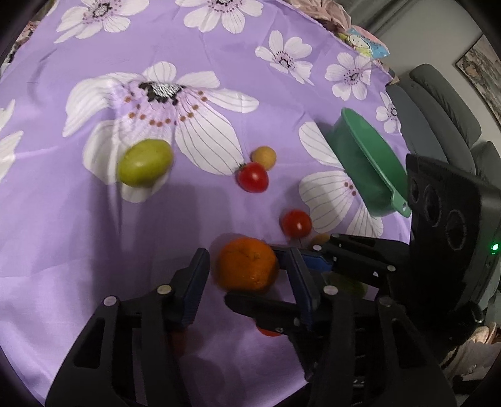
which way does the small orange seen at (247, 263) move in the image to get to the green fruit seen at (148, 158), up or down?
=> up
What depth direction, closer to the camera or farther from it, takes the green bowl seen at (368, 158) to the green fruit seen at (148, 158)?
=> closer
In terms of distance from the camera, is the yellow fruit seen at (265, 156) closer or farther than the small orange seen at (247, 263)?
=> farther
